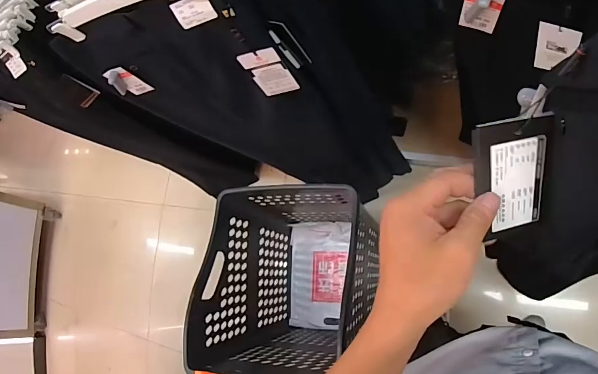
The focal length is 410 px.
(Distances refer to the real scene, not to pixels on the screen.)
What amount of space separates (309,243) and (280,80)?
875mm

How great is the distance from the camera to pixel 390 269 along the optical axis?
9.99 inches

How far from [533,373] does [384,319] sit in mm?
168

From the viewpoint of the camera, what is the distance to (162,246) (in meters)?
1.768

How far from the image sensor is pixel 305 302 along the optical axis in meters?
1.319

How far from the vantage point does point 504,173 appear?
9.74 inches

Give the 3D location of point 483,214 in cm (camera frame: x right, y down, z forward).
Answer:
(12.0, 1.7, 24.9)

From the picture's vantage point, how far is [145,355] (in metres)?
1.741

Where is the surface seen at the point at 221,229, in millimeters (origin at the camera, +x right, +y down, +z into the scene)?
(-203, 106, 1050)

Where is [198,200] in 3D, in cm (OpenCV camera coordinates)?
(-43.8, 4.8, 174.2)

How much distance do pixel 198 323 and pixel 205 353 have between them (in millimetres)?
75

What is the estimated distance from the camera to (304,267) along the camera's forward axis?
1.389 m

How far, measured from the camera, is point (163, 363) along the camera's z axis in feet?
5.570

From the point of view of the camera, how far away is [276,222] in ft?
4.350

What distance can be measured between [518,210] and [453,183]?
6.1cm

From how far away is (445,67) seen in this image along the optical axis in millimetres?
1303
